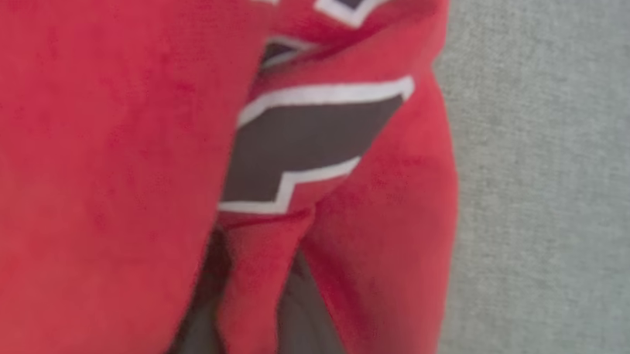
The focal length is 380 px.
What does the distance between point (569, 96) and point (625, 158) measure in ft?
0.084

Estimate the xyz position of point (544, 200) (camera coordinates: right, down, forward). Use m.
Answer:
(0.062, 0.007, 0.109)

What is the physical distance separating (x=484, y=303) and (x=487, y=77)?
60 mm

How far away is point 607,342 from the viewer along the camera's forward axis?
11.4 cm

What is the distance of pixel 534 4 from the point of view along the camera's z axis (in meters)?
0.109

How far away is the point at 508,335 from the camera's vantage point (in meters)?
0.107

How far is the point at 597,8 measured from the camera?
0.372 ft

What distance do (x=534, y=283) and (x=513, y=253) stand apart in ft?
0.035

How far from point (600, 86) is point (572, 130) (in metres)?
0.015

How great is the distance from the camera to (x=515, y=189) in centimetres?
10.7

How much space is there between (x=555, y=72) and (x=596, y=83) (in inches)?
0.54

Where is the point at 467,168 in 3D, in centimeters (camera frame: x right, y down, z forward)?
(3.9, -0.2, 10.3)

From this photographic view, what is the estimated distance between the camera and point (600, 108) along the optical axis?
113mm

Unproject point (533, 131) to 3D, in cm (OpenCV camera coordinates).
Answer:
(5.8, -1.2, 10.8)

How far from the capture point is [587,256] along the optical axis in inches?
4.40

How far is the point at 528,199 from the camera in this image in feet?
0.353

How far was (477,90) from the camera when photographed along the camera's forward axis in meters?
0.104

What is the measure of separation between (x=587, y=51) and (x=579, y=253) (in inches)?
2.22
